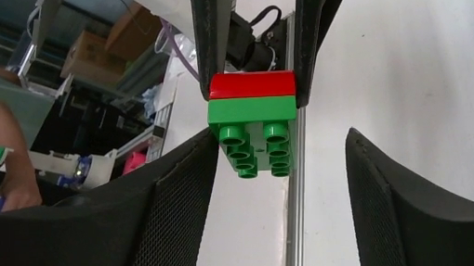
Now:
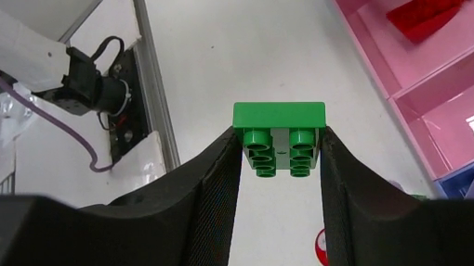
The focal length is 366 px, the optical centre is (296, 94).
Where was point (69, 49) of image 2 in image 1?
[230, 13]
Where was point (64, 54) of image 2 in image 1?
[229, 16]
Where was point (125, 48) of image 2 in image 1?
[281, 18]
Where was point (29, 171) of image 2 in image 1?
[182, 106]
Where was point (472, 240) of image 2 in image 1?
on the gripper
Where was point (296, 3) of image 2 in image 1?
[469, 7]
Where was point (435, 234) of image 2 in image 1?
on the gripper
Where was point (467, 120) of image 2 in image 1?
out of view
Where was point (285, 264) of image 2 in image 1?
out of view
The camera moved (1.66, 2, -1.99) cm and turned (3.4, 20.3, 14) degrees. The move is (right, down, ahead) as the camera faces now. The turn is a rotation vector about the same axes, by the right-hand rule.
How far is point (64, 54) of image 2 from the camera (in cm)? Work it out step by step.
Match in image 1: (229, 16)
Lens distortion: small
Corrected for the turn = (229, 16) rotated by (-3.4, -20.3, -14) degrees = (64, 67)
Parallax in y = 67 - 54 = 13 px
Pixels from centre = 67 - 94 = -27 px
Depth = (focal length * move down - pixels from centre * move ahead) / parallax = (366 * 2 - (-27) * (-1.99)) / 13 = (732 - 53.73) / 13 = 678.27 / 13 = 52.2 cm
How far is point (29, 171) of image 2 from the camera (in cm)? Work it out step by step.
Match in image 1: (182, 106)
Lens distortion: too large to triangulate
Estimated depth: about 81.1 cm
